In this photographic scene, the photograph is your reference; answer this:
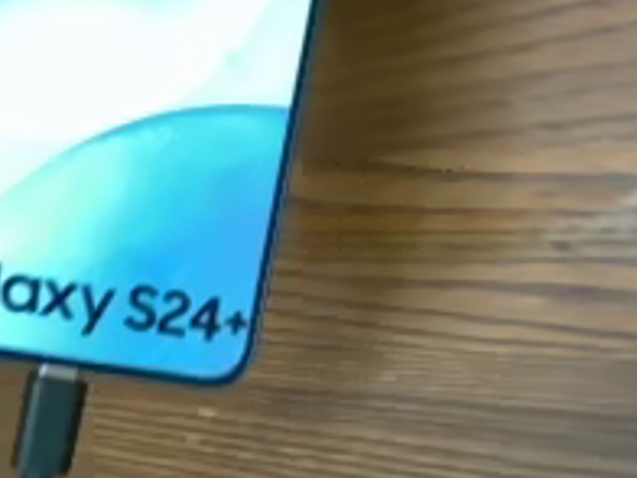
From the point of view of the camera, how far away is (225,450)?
35.2 cm

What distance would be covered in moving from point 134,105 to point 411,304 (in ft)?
0.483

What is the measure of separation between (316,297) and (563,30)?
0.103 m

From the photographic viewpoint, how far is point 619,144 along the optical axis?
30.5cm

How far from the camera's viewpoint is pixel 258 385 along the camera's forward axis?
348 millimetres

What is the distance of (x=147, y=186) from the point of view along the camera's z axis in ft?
0.664

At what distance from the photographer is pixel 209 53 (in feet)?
0.668

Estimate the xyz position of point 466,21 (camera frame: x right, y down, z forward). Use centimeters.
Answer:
(4.0, -6.1, 32.2)

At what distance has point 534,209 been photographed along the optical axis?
0.314 meters

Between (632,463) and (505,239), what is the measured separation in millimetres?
69

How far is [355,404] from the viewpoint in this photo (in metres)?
0.334

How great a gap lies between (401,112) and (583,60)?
5.1 centimetres

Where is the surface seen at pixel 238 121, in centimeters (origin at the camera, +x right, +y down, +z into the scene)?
(-1.6, -2.2, 20.5)

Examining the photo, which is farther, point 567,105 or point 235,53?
point 567,105

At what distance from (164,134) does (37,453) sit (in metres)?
0.069

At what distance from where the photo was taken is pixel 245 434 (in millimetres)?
349

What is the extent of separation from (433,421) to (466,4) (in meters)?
0.120

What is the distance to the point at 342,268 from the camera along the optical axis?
33.6 cm

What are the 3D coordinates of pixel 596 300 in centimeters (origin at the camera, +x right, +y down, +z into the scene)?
(7.2, 1.7, 30.6)
